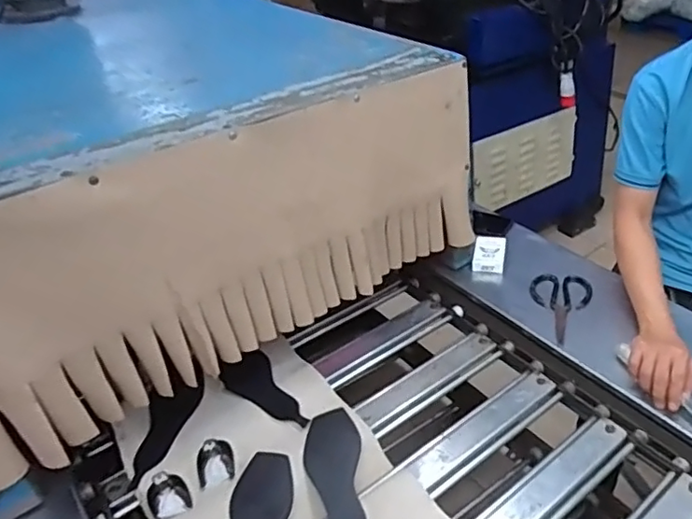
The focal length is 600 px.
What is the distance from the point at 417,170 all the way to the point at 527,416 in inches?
16.91

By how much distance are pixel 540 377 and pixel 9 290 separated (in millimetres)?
727

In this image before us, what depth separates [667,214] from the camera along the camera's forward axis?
1018 mm

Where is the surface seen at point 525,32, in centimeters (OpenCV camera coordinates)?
(61.6, -78.4, 194.1)

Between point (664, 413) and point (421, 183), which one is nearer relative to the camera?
point (664, 413)

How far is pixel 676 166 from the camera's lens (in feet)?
3.124

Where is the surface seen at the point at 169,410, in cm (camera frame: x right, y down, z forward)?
(-26.1, 23.0, 99.5)

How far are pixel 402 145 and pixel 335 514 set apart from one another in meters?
0.539

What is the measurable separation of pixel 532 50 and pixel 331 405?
1.562 meters

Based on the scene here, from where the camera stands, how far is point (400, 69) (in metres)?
0.935

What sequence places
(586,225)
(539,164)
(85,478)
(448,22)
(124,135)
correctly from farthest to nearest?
1. (586,225)
2. (539,164)
3. (448,22)
4. (85,478)
5. (124,135)

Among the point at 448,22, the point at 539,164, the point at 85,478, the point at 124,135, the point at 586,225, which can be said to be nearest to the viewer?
the point at 124,135

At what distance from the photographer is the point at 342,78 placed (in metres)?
0.904

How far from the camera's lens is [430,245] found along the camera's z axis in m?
1.079

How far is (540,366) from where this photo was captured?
38.21 inches

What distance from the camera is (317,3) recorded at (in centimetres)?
254.1

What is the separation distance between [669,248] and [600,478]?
483mm

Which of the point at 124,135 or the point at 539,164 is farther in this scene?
the point at 539,164

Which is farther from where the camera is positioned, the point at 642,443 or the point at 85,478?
the point at 85,478

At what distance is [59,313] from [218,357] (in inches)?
8.69

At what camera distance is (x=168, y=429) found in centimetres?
98.5

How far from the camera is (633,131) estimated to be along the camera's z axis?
96.5 centimetres

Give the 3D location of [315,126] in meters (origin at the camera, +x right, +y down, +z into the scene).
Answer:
(-0.039, -0.186, 0.841)
